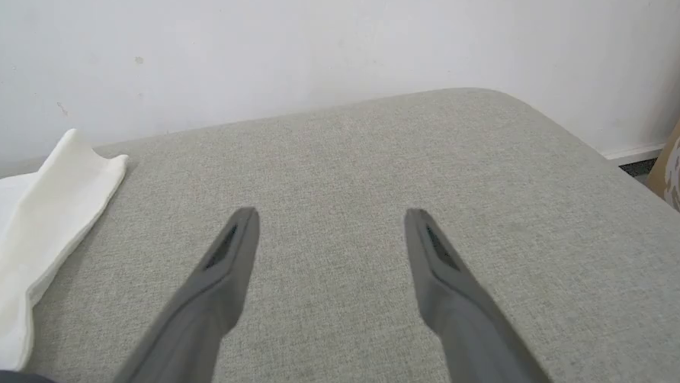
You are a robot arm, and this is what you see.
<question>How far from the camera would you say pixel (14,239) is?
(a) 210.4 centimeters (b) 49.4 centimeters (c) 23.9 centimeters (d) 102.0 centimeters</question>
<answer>(c)</answer>
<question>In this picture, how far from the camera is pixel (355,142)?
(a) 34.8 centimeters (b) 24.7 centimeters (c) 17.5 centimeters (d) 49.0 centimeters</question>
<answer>(a)</answer>
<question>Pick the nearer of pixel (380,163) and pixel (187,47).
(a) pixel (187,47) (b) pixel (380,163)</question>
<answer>(b)</answer>
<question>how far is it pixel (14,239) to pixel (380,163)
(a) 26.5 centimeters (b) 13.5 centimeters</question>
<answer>(a)</answer>
